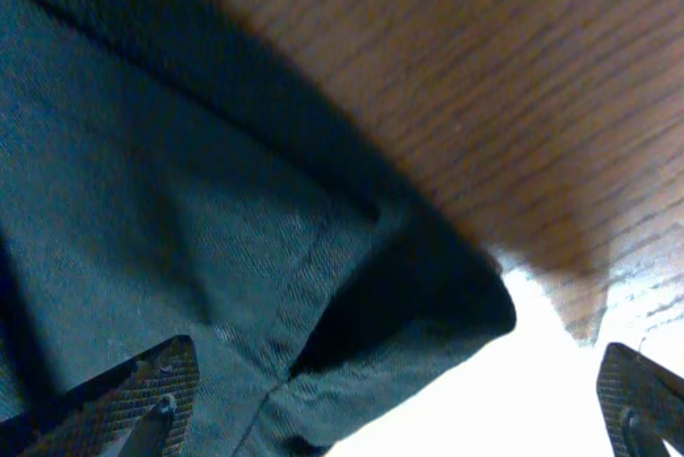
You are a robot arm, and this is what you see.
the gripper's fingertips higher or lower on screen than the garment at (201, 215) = lower
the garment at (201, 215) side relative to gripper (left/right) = left
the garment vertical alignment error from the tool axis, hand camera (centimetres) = up by 3.3
